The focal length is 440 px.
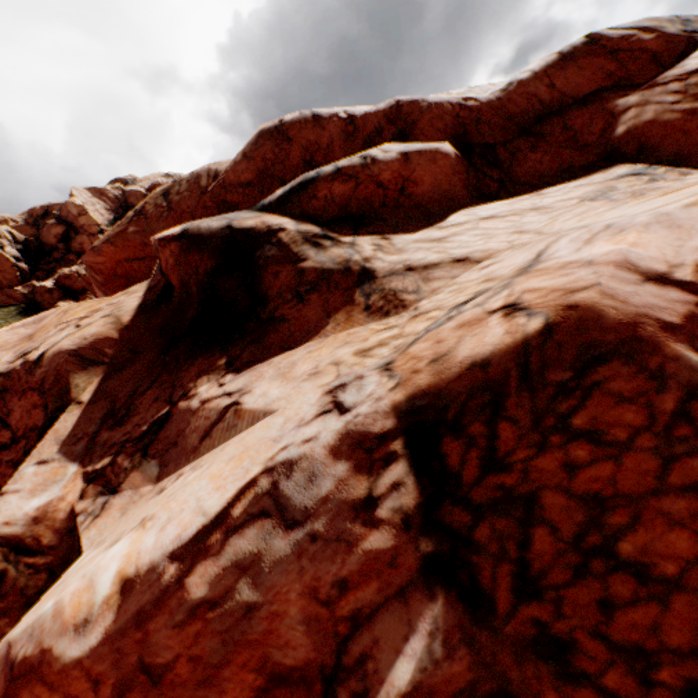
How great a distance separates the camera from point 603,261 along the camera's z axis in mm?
6168

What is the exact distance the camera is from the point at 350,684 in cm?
466

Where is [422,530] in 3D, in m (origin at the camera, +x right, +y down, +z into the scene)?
(0.85, 2.15, 5.26)

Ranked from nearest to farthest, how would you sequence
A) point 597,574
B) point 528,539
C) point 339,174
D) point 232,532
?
point 597,574
point 528,539
point 232,532
point 339,174

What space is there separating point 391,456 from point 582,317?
2852 mm

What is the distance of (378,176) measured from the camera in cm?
1513

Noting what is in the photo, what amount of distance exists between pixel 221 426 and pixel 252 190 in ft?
43.8

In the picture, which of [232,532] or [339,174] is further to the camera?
[339,174]

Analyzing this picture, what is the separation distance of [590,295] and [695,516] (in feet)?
8.26

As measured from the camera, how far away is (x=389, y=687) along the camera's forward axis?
442cm

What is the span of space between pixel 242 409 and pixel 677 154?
14.9m

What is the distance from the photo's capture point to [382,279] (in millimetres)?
11023

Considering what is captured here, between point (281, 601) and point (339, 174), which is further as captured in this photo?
point (339, 174)

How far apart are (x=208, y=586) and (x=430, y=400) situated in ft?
12.0

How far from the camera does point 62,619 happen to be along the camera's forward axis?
529cm

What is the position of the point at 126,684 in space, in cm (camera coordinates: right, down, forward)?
(-258, 389, 480)

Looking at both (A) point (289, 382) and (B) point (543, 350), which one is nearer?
(B) point (543, 350)

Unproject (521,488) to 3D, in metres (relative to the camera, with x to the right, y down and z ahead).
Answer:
(1.89, 1.55, 5.01)

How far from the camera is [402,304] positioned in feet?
33.3

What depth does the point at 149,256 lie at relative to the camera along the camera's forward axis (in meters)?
21.9

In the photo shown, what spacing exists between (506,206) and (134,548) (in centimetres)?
1301

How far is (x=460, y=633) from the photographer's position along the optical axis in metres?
4.66

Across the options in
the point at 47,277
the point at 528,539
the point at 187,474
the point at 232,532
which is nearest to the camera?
the point at 528,539
